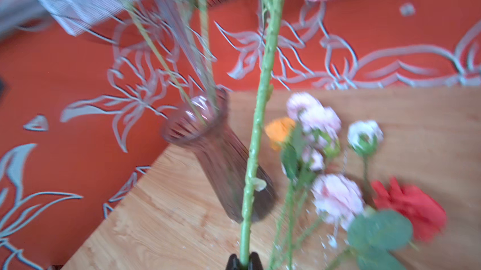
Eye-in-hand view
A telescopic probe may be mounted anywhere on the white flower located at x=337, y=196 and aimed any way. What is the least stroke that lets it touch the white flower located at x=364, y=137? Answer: 2.9 inches
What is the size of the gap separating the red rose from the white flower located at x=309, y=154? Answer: 3.3 inches
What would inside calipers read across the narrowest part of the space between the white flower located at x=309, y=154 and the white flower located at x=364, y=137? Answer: 2.1 inches
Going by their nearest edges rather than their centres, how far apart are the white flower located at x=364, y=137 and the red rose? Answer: 3.1 inches
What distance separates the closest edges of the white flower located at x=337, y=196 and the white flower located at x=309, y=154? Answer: 1.3 inches
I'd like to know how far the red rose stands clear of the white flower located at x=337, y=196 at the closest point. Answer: 0.6 inches
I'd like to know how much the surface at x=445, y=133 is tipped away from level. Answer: 0°
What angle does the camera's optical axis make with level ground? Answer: 35°
